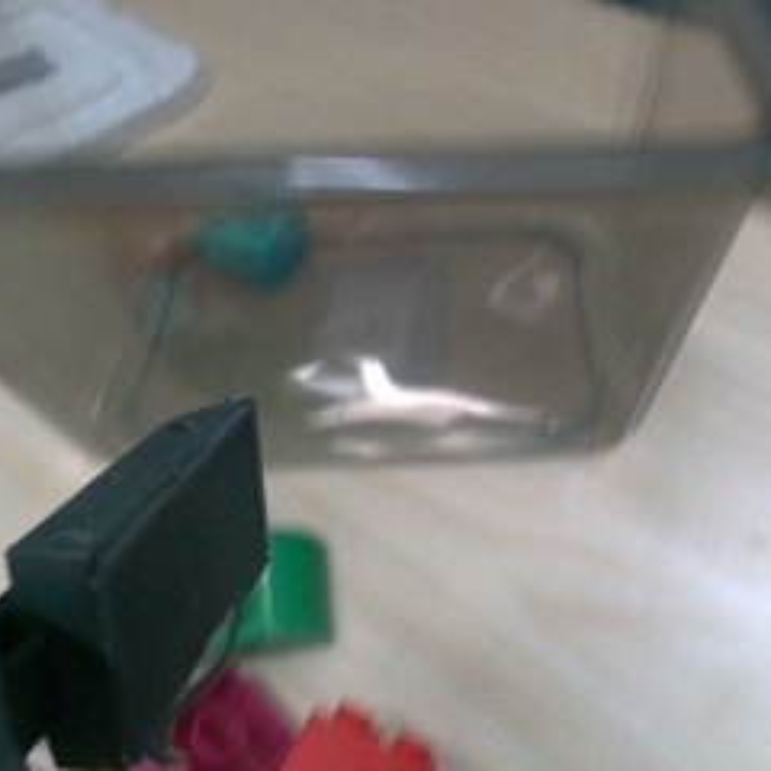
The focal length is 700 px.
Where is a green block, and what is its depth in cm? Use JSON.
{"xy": [290, 589], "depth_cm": 19.4}
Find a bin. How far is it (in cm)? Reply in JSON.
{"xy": [374, 303], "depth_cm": 16.3}
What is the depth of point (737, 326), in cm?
27.7
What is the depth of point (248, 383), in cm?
19.1
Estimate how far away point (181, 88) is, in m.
0.357
